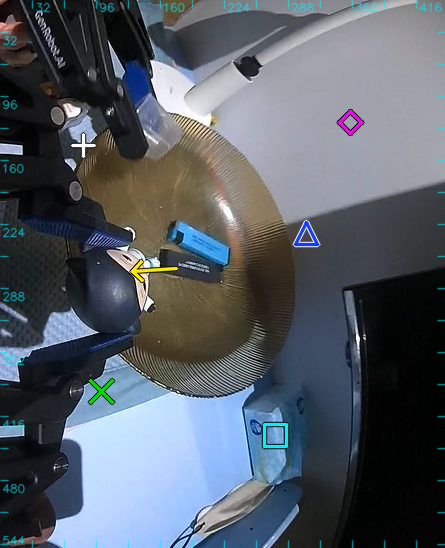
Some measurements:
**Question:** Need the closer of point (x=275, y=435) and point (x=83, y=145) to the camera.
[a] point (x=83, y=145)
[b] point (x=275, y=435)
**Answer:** a

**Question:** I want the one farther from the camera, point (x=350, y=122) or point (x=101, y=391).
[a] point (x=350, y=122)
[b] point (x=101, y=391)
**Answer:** a

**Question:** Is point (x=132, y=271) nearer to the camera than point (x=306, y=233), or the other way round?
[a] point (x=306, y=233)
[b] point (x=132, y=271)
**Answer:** b

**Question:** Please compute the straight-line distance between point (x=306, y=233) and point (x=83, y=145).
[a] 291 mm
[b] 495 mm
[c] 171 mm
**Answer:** a

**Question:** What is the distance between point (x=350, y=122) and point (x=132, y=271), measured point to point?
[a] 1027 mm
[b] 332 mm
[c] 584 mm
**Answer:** b

